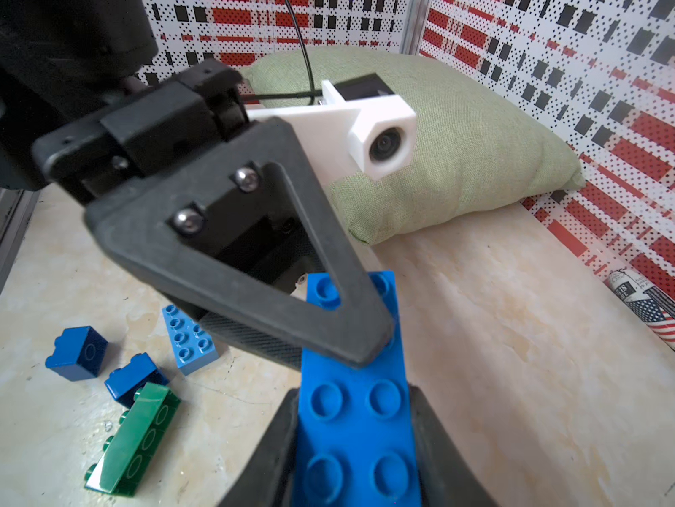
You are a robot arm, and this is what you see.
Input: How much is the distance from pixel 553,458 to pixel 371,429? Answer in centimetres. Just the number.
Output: 28.9
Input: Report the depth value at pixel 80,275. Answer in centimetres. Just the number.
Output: 32.9
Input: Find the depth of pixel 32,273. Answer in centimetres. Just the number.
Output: 32.6
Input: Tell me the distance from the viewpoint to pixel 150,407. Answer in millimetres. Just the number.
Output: 227
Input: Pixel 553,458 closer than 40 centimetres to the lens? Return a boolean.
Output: True
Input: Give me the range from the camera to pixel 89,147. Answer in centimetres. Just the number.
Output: 8.6
